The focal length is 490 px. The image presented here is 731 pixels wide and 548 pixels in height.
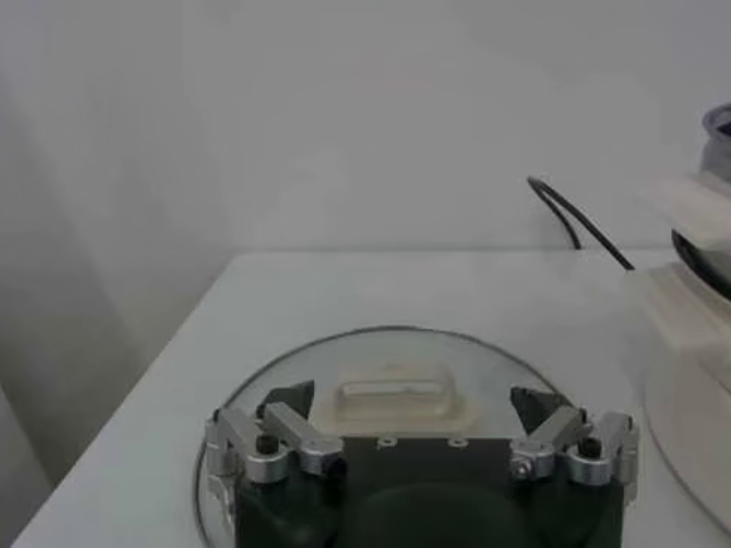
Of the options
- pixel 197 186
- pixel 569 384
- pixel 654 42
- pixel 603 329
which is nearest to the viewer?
pixel 569 384

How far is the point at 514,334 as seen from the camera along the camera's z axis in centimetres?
46.2

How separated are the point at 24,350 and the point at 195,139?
17.88 inches

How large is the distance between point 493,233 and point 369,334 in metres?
0.246

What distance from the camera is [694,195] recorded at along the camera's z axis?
24.2 cm

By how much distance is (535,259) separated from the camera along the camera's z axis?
0.589 metres

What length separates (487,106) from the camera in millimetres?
548

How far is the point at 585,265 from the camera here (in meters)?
0.572

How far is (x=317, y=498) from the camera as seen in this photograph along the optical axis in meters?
0.136

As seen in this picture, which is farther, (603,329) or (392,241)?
(392,241)

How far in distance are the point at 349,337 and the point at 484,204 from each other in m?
0.258

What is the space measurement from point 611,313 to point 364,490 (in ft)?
1.401

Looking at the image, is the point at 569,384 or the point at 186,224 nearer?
the point at 569,384

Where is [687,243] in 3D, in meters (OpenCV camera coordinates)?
(0.199, -0.019, 0.292)

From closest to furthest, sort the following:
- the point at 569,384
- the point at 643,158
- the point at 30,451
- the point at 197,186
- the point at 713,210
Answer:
the point at 713,210 < the point at 569,384 < the point at 643,158 < the point at 197,186 < the point at 30,451

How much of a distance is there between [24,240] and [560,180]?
0.705 m

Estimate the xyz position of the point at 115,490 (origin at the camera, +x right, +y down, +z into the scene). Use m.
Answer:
(-0.173, 0.150, 0.344)

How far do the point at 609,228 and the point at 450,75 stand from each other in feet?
0.914

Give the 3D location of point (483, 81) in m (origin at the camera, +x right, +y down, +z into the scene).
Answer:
(0.131, -0.213, 0.535)

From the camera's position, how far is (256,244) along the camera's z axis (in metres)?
0.652

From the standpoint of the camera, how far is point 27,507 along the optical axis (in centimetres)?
66.9

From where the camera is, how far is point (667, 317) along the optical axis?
260mm

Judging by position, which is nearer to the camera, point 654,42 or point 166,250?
point 654,42
